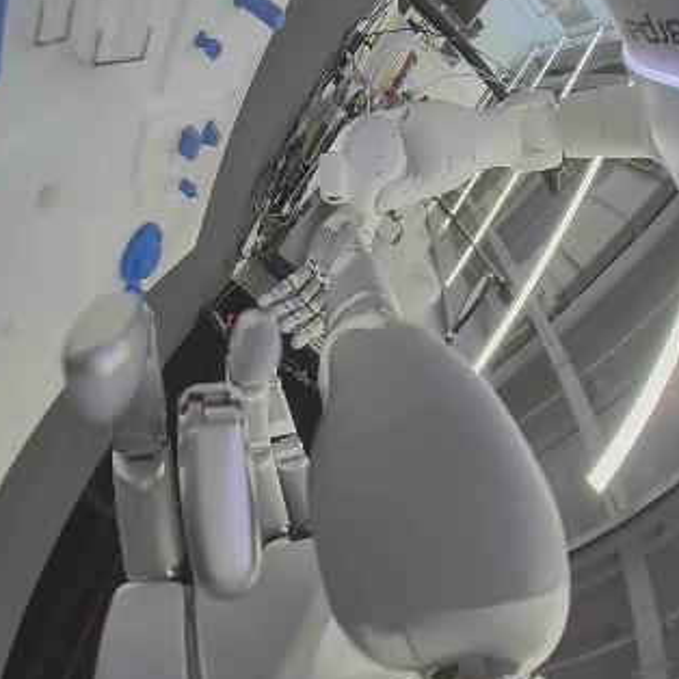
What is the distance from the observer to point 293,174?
749 mm

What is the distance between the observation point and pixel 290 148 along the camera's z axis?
64.4cm

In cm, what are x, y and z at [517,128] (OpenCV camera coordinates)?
(29.3, -28.6, 38.7)

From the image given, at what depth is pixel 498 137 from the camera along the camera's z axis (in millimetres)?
378

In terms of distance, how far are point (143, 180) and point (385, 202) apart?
294 mm

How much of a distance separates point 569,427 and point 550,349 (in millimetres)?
611

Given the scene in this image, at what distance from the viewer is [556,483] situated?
197.0 cm

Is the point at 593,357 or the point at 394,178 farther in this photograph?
the point at 593,357

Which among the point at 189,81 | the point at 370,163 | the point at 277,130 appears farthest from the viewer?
the point at 277,130

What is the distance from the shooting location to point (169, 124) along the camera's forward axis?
0.697 feet

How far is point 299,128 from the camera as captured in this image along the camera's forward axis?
611 mm

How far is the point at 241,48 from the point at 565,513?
2.805 m

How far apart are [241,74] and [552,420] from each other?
3.077m

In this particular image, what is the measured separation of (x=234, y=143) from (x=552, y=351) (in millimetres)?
2869

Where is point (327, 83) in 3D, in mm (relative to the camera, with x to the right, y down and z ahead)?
(-29, -473, 580)

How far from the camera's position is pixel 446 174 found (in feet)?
1.211

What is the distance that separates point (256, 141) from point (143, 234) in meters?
0.281

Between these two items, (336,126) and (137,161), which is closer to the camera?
(137,161)

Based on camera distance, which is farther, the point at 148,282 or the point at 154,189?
the point at 148,282

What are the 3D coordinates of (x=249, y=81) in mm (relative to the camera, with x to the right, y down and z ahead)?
(-108, -250, 293)

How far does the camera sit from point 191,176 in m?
0.310

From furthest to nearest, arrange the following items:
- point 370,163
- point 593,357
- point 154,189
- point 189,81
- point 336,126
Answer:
point 593,357
point 336,126
point 370,163
point 154,189
point 189,81

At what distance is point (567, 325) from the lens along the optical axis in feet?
8.262
